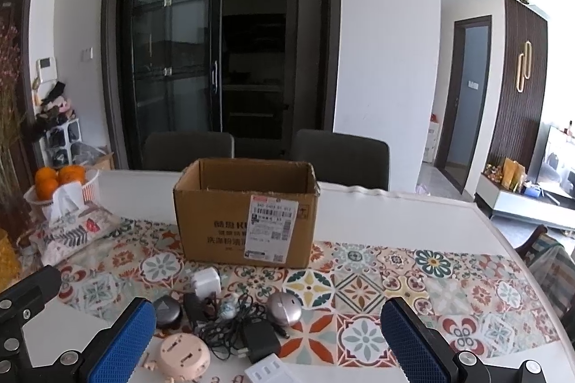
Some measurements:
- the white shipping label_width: 0.074 meters
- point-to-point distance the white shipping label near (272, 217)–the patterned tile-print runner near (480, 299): 0.446 meters
